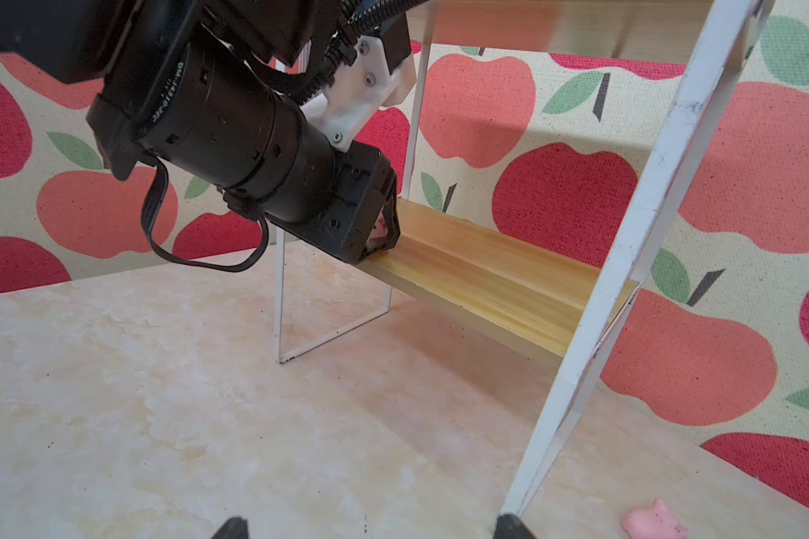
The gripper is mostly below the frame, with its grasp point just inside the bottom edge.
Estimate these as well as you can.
Looking at this frame, how far are the fingertips from the white leg at (x=649, y=187)? Measure in cm. Answer: 19.7 centimetres in a straight line.
In this image, how far are the gripper's fingertips from the pink pig at (x=653, y=526)? Measure in cm. Answer: 33.2 centimetres in a straight line.
